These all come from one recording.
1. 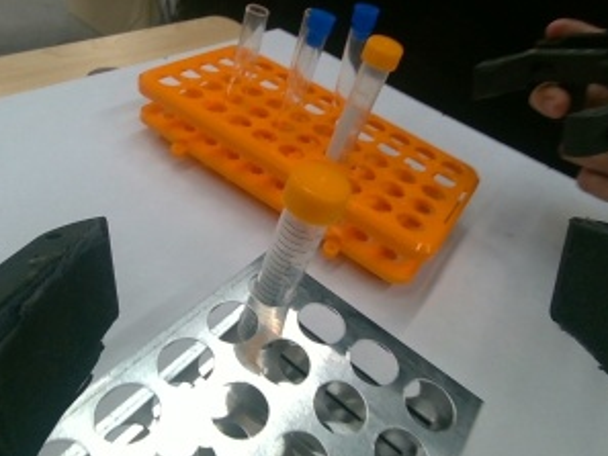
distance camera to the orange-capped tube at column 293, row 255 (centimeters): 16
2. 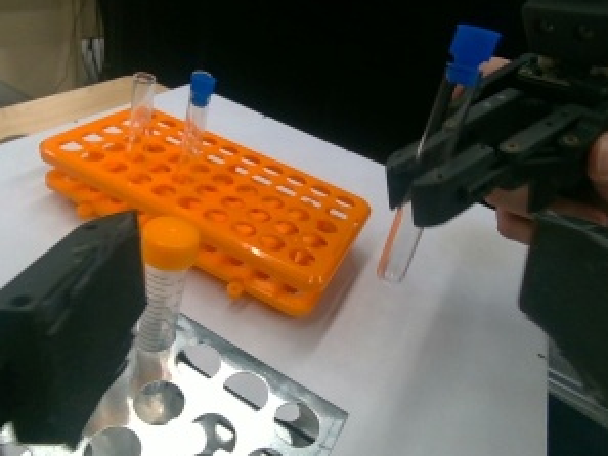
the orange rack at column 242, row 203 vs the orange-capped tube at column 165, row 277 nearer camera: orange-capped tube
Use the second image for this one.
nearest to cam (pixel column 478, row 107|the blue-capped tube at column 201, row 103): pixel column 478, row 107
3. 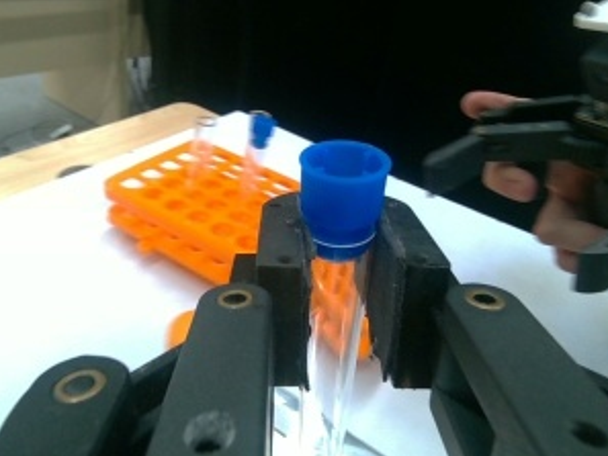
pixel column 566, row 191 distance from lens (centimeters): 27
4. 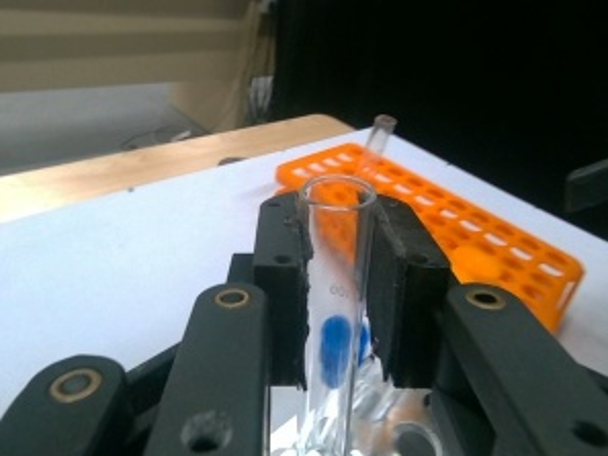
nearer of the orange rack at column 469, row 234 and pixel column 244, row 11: orange rack at column 469, row 234
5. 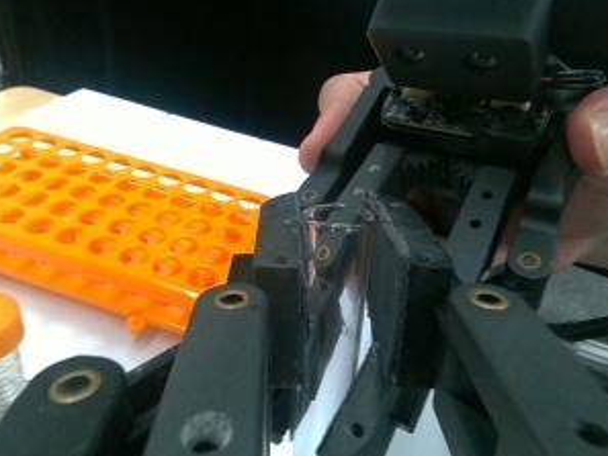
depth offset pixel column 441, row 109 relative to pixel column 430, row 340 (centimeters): 5
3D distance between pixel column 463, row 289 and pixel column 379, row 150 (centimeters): 7
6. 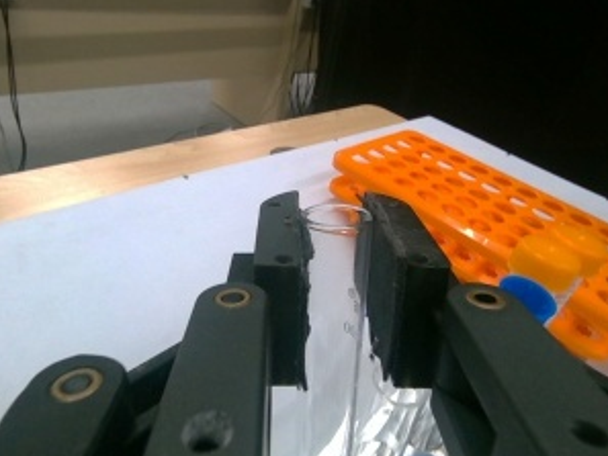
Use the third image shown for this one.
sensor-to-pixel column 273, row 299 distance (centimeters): 8
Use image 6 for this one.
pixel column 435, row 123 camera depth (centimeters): 62
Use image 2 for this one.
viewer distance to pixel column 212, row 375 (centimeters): 18
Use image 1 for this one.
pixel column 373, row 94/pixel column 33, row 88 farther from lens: pixel column 33, row 88
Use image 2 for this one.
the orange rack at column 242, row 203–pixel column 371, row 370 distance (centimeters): 15
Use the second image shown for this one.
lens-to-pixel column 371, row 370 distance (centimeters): 29
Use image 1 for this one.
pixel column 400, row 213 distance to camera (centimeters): 28
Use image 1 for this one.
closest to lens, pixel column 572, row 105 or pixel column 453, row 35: pixel column 572, row 105
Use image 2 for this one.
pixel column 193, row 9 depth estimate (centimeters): 131
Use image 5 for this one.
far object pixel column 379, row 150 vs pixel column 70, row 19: pixel column 70, row 19
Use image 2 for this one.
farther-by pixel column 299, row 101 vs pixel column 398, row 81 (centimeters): 17
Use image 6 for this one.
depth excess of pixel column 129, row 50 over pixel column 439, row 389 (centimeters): 135
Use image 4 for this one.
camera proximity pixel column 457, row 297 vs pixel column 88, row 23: pixel column 457, row 297
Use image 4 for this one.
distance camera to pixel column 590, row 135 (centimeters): 98
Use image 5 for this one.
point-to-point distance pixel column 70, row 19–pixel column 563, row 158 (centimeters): 147
